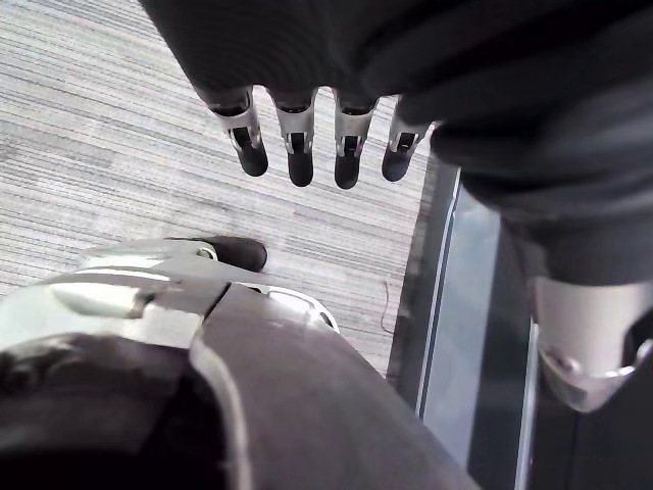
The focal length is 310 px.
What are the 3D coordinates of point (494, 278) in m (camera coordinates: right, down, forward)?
(0.272, 0.041, 0.533)

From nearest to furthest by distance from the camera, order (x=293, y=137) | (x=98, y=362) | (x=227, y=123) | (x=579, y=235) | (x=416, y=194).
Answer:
(x=579, y=235) → (x=98, y=362) → (x=227, y=123) → (x=293, y=137) → (x=416, y=194)

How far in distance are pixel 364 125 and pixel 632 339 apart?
11.5cm

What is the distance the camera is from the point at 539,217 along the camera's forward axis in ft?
0.218

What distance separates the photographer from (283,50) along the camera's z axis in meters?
0.070

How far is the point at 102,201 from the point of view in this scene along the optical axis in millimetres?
514

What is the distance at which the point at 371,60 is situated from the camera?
0.065 meters

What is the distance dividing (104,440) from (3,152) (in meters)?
0.655

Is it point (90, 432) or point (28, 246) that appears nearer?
point (90, 432)

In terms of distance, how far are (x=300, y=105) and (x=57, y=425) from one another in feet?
0.405

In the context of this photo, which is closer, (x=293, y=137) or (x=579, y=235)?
(x=579, y=235)

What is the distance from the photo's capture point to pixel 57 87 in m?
0.503

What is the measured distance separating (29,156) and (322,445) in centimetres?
67.0

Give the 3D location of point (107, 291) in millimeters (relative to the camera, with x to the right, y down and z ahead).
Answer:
(-94, 15, 127)

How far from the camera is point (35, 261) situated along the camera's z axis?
0.489 metres

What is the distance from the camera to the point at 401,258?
645mm

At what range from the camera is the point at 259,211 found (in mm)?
573

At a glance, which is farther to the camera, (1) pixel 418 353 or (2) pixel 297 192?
(2) pixel 297 192

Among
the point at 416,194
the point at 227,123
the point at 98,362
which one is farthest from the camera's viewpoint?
the point at 416,194

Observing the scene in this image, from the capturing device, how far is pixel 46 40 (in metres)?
0.500

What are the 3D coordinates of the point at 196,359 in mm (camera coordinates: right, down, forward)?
(-44, 33, 98)

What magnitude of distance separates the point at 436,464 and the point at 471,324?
1.565ft

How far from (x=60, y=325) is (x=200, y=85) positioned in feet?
0.320
